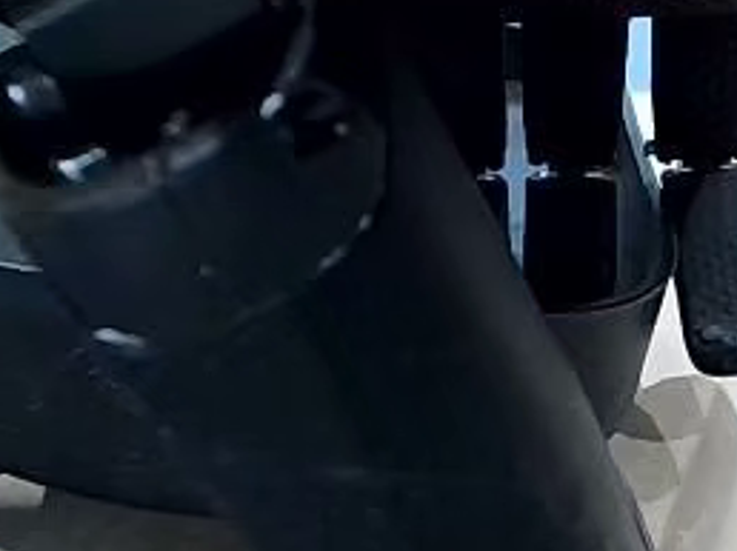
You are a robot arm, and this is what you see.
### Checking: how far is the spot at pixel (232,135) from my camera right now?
Roughly 5.7 cm.

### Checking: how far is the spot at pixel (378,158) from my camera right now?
Roughly 6.0 cm.

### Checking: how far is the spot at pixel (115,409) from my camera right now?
Roughly 12.0 cm.

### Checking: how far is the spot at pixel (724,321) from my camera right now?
Roughly 11.7 cm.

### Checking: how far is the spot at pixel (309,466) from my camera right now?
Roughly 6.8 cm.

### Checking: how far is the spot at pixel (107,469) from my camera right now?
Roughly 12.5 cm.

